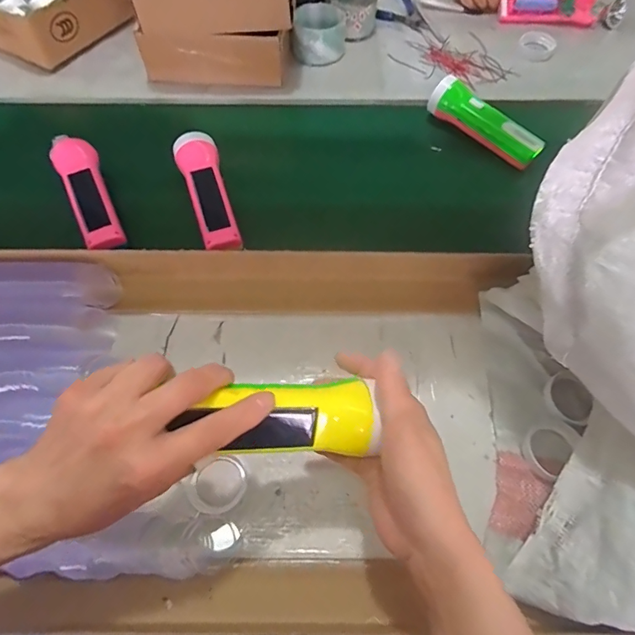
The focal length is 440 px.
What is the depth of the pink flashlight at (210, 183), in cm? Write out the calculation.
Opposite edges: (190, 131), (223, 250)
Physical span ≈ 15.0 cm
Span in the image = √((223 - 190)² + (250 - 131)²) = 123 px
Depth = focal length · physical span / span in the image = 440 · 15.0 / 123 = 53.7 cm
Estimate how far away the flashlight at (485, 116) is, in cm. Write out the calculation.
Opposite edges: (434, 89), (532, 160)
Physical span ≈ 16.4 cm
Span in the image = √((532 - 434)² + (160 - 89)²) = 121 px
Depth = focal length · physical span / span in the image = 440 · 16.4 / 121 = 59.6 cm
